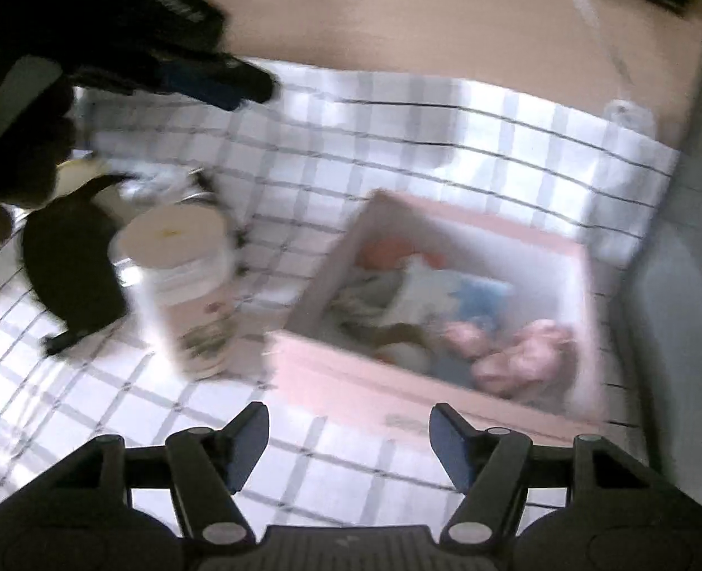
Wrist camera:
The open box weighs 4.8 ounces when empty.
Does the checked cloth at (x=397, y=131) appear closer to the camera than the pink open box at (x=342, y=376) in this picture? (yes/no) no
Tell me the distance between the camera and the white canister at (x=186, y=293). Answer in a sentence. The white canister at (x=186, y=293) sits about 23.0 cm away.
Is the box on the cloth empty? No, it holds several things.
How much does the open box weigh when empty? The open box weighs 4.8 ounces when empty.
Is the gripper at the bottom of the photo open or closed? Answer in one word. Open
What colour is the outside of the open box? The outside of the open box is pink.
